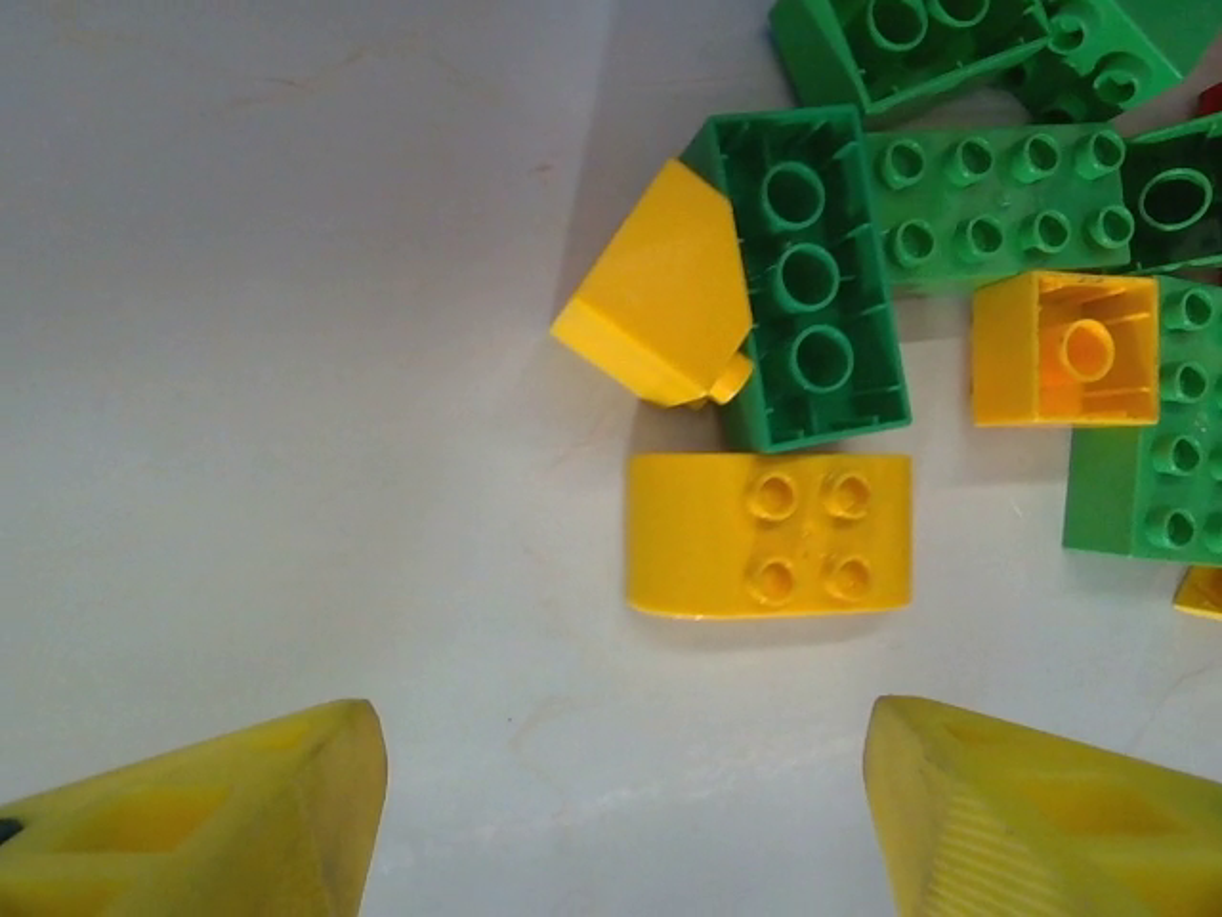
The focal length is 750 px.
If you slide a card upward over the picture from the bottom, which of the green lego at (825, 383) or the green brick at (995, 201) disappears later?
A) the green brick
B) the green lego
A)
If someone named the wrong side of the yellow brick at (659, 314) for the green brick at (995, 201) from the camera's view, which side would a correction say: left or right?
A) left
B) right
B)
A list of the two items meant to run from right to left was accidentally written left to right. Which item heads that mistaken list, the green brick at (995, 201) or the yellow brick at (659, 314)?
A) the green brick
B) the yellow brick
B)
